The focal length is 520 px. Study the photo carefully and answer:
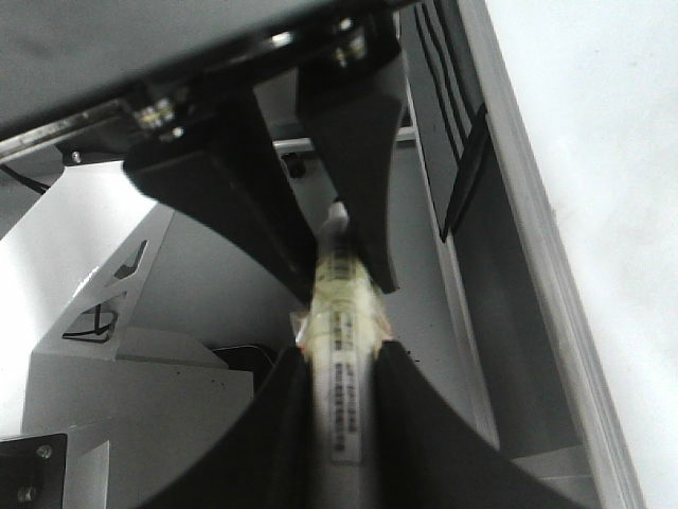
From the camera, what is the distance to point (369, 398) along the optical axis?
100 millimetres

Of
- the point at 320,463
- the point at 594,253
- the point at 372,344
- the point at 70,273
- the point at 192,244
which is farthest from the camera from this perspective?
the point at 192,244

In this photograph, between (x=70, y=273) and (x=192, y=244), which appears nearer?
(x=70, y=273)

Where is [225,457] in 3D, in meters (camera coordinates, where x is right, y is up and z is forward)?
(-0.016, -0.030, 0.073)

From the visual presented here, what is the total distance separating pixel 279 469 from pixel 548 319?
0.244m

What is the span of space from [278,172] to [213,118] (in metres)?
0.042

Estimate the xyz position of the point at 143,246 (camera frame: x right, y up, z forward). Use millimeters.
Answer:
(-183, -3, 477)

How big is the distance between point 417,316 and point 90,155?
820mm

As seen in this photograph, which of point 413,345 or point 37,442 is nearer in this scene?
point 37,442

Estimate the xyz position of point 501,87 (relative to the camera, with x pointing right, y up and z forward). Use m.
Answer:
(0.102, 0.101, 0.338)

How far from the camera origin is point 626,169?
0.263 m

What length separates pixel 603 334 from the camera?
26.0 centimetres

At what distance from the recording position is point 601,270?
266 millimetres

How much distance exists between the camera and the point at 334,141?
0.349ft

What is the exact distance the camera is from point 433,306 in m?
1.142

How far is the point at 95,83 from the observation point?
0.093 m

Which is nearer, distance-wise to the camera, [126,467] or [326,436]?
[326,436]

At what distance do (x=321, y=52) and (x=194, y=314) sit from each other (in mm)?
1143

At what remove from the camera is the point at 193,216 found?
0.118 meters

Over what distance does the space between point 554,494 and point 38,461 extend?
0.369m

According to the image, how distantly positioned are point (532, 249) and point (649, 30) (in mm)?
124

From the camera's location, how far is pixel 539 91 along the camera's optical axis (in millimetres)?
315

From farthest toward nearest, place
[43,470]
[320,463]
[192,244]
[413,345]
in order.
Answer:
[192,244]
[413,345]
[43,470]
[320,463]
